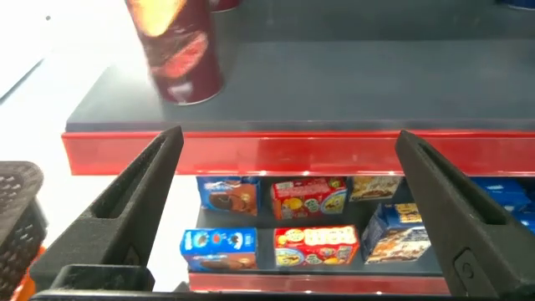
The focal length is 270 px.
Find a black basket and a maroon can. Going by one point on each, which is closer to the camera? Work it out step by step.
Black basket: at (17, 217), depth ≈ 25.5 cm
Maroon can: at (177, 50), depth ≈ 21.7 cm
Comparison: 21.7 < 25.5
Closer to the camera: maroon can
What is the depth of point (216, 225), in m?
0.607
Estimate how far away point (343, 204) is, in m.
0.608
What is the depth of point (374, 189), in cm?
60.6
